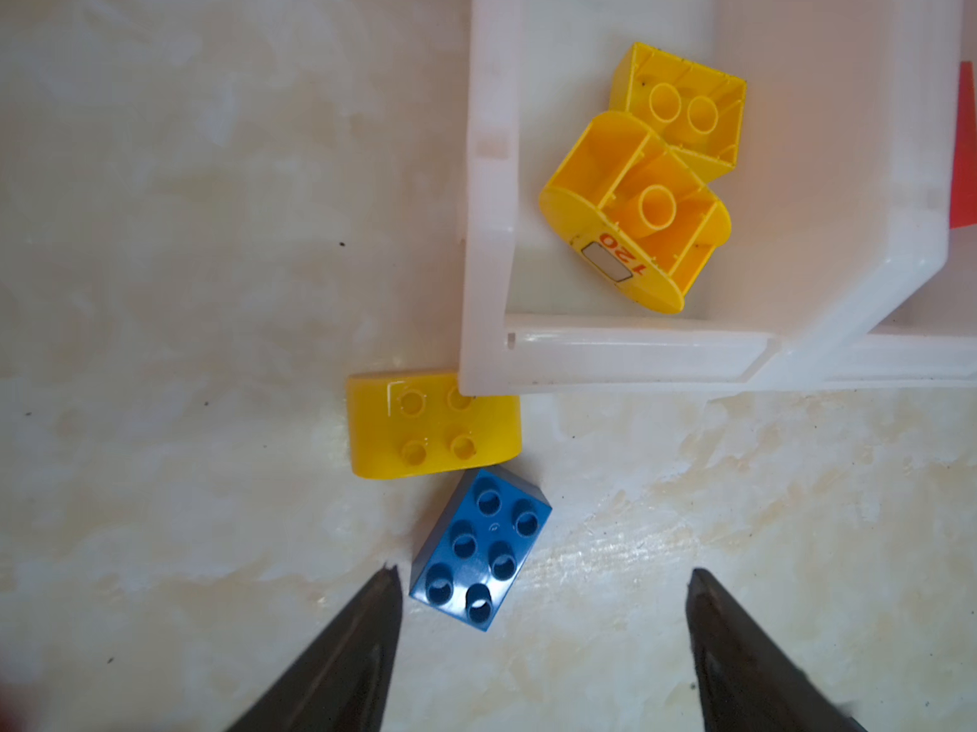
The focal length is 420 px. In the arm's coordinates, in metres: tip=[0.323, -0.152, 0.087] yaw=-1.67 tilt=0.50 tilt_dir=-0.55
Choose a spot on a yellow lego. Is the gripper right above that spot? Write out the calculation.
Yellow lego: pixel (432, 423)
Where the gripper would land: (502, 497)
Offset right in the image ≈ -0.025 m
Offset up in the image ≈ 0.026 m
Image right, in the arm's axes = (cos(yaw), sin(yaw)) = (cos(-1.67), sin(-1.67)) = (-0.099, -0.995)
Image up, in the arm's axes = (-sin(yaw), cos(yaw)) = (0.995, -0.099)
Move = offset right × image right + offset up × image up = -0.025 × (-0.099, -0.995) + 0.026 × (0.995, -0.099) = (0.028, 0.022) m
Target = tip + move = (0.323, -0.152) + (0.028, 0.022) = (0.351, -0.130) m
Length of the move = √(0.028² + 0.022²) = 0.036 m
Lined up (within 0.02 m)? 0.036 ≥ 0.02, so no
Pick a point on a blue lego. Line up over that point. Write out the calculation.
Blue lego: pixel (479, 549)
Where the gripper would land: (502, 497)
Offset right in the image ≈ -0.008 m
Offset up in the image ≈ -0.017 m
Image right, in the arm's axes = (cos(yaw), sin(yaw)) = (cos(-1.67), sin(-1.67)) = (-0.099, -0.995)
Image up, in the arm's axes = (-sin(yaw), cos(yaw)) = (0.995, -0.099)
Move = offset right × image right + offset up × image up = -0.008 × (-0.099, -0.995) + (-0.017) × (0.995, -0.099) = (-0.016, 0.010) m
Target = tip + move = (0.323, -0.152) + (-0.016, 0.010) = (0.307, -0.142) m
Length of the move = √((-0.016)² + 0.010²) = 0.019 m
Lined up before the move (within 0.02 m)? 0.019 < 0.02, so yes
